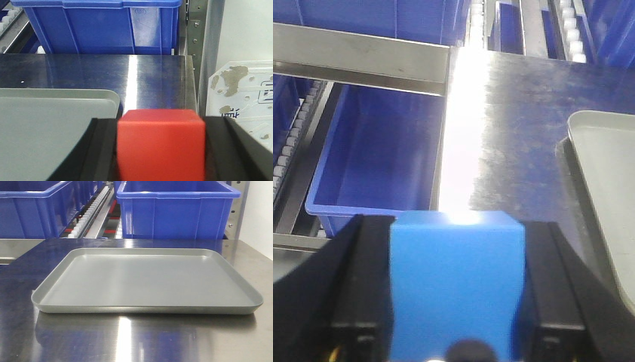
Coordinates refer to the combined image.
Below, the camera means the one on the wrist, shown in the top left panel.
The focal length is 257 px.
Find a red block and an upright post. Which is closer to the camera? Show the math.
Red block: pixel (161, 153), depth ≈ 9.3 cm
Upright post: pixel (198, 17), depth ≈ 67.9 cm
Depths: 9.3 < 67.9
Answer: red block
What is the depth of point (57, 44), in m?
0.600
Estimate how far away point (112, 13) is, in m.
0.529
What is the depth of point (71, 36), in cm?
57.7
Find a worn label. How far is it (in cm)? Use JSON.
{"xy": [258, 100], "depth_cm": 93.5}
